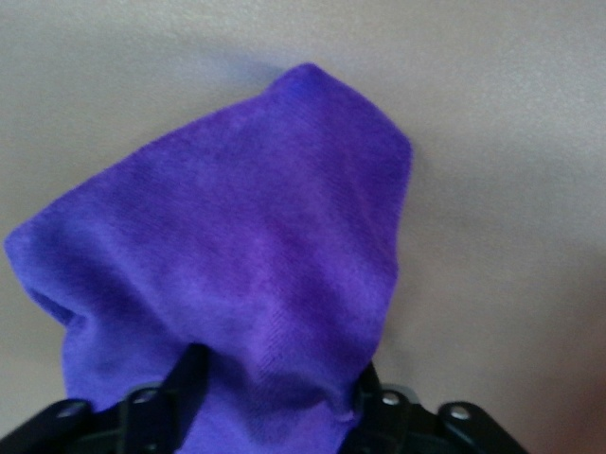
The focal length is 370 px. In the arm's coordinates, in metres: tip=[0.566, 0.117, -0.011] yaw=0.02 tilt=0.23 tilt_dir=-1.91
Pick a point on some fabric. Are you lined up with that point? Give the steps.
Fabric: pixel (238, 255)
Going straight down, the gripper lands at: (281, 361)
Offset right in the image ≈ -0.007 m
Offset up in the image ≈ 0.064 m
Image right, in the arm's axes = (cos(yaw), sin(yaw)) = (cos(0.02), sin(0.02)) = (1.000, 0.020)
Image up, in the arm's axes = (-sin(yaw), cos(yaw)) = (-0.020, 1.000)
Move = offset right × image right + offset up × image up = -0.007 × (1.000, 0.020) + 0.064 × (-0.020, 1.000) = (-0.008, 0.064) m
New position = tip + move = (0.566, 0.117) + (-0.008, 0.064) = (0.558, 0.181) m
Distance to move = √((-0.008)² + 0.064²) = 0.064 m
Lined up (within 0.02 m)? 0.064 ≥ 0.02, so no
